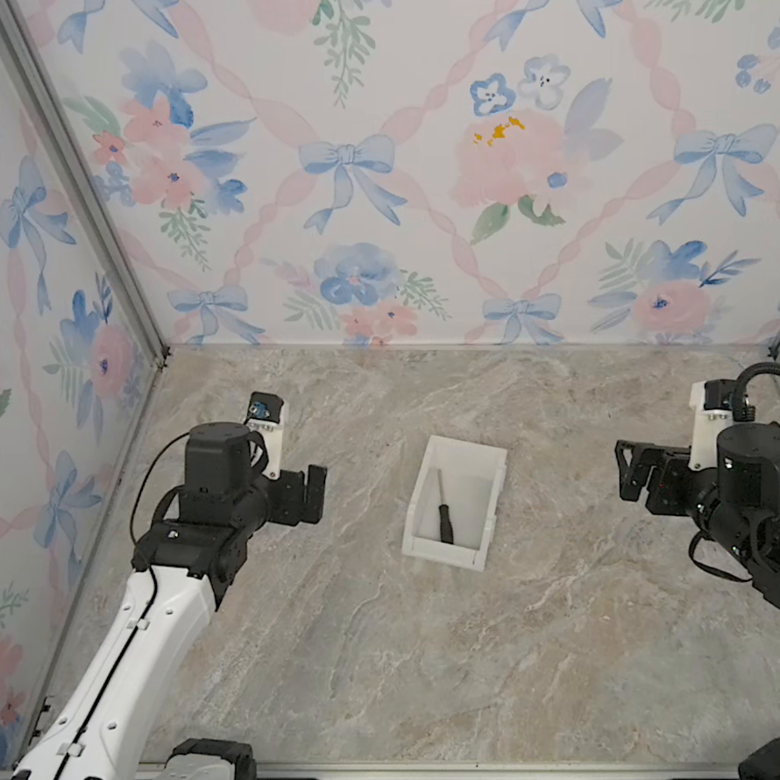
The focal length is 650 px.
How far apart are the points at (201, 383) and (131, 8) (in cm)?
58.0
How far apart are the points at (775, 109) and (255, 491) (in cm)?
86.2
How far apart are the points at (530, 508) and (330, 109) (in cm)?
65.4
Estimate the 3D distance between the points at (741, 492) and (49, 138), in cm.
97.4
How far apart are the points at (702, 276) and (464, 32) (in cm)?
57.9
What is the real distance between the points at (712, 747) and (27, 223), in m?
1.115
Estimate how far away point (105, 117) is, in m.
0.921
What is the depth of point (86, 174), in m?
0.970
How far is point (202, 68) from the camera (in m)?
0.874
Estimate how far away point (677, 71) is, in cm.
87.8
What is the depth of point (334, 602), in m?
0.921
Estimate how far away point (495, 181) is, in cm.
100.1
